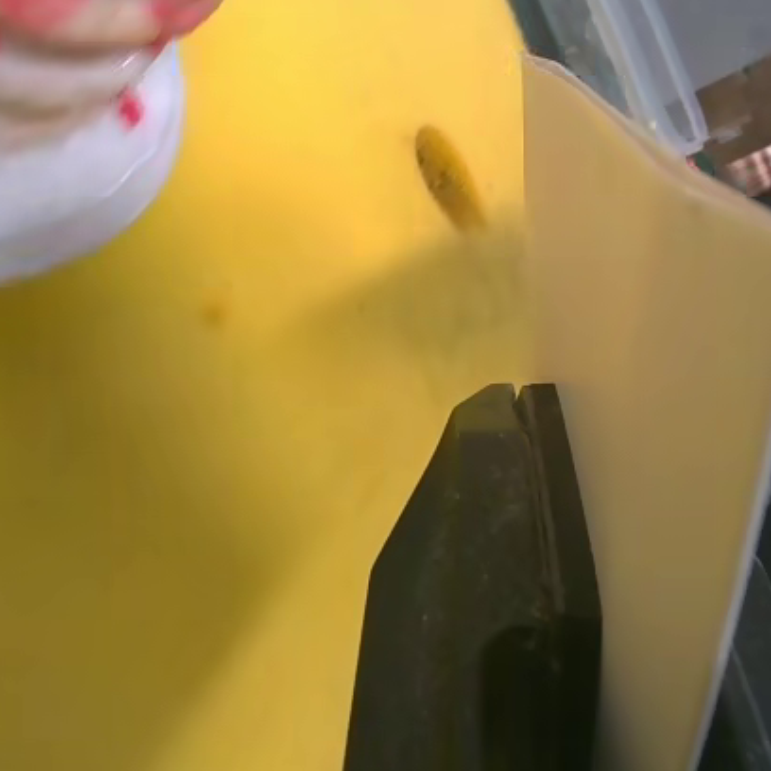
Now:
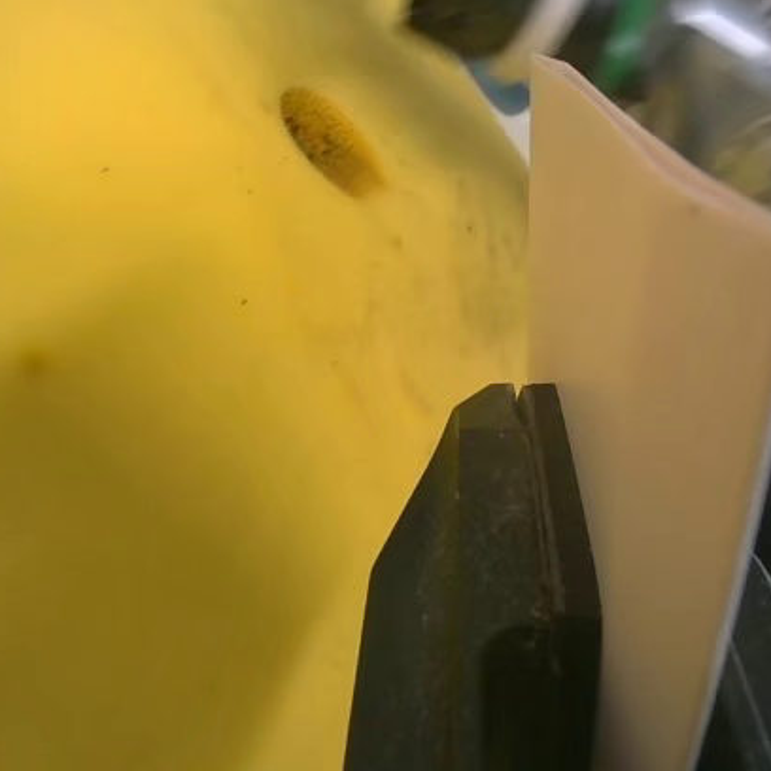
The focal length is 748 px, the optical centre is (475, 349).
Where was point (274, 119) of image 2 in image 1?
[409, 150]
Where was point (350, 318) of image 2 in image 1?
[439, 331]
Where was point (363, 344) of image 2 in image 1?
[446, 356]
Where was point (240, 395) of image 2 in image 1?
[351, 375]
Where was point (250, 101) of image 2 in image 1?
[392, 130]
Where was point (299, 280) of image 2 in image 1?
[406, 290]
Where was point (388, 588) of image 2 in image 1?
on the gripper
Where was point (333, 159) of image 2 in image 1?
[445, 194]
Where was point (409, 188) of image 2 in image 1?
[500, 230]
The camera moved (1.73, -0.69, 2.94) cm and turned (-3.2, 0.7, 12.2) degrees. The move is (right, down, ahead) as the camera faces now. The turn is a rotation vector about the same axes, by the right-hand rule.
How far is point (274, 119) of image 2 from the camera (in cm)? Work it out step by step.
Same point in image 1: (409, 150)
Lens distortion: small
Corrected for the turn = (409, 150) rotated by (3.2, -0.7, -12.2) degrees = (353, 124)
Shift in x = 353 − 274 = 79 px
Pixels from centre = 353 − 475 = -122 px
Depth = (focal length × move right − pixels from centre × move ahead) / shift = (748 × 1.73 − (-122) × 2.94) / 79 = (1294.04 − (-358.68)) / 79 = 1652.72 / 79 = 20.9 cm
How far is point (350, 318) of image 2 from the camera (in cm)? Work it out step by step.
Same point in image 1: (439, 331)
Lens distortion: small
Corrected for the turn = (439, 331) rotated by (3.2, -0.7, -12.2) degrees = (422, 298)
Shift in x = 422 − 350 = 72 px
Pixels from centre = 422 − 475 = -53 px
Depth = (focal length × move right − pixels from centre × move ahead) / shift = (748 × 1.73 − (-53) × 2.94) / 72 = (1294.04 − (-155.82)) / 72 = 1449.86 / 72 = 20.1 cm
